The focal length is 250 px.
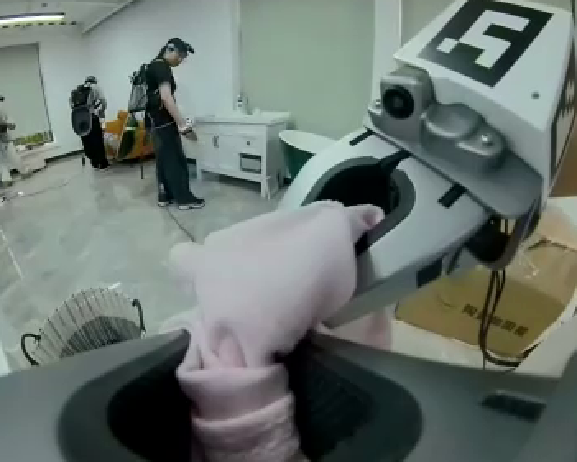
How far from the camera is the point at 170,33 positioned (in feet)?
8.867

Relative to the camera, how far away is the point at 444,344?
48.62 inches

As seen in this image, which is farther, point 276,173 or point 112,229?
point 276,173

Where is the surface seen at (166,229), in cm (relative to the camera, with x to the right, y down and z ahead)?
(-102.2, -0.3, 193.4)

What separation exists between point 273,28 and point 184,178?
6.573 ft

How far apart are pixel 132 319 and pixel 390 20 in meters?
2.960

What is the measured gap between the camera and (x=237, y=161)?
262.0 centimetres

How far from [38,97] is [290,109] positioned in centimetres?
538.6

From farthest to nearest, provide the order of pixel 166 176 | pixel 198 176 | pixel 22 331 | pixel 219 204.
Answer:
pixel 198 176, pixel 219 204, pixel 166 176, pixel 22 331

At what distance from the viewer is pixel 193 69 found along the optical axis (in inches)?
111.77

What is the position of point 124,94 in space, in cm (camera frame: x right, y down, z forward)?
(-300.4, -259.3, 359.1)

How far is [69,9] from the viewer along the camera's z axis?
2.297 metres

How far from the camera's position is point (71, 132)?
393.8cm

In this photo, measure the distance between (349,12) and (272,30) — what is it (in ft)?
2.899

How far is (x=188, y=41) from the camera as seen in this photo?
267.2cm

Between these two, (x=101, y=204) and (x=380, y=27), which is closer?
(x=380, y=27)

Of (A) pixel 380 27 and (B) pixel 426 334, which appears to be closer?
(B) pixel 426 334

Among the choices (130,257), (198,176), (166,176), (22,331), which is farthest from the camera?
(198,176)

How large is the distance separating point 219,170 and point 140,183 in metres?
1.096

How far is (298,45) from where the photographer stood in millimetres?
2330

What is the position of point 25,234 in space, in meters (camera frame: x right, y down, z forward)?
(-2.503, 0.089, 1.581)

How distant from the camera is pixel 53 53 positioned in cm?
291.9

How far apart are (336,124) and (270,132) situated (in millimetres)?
746
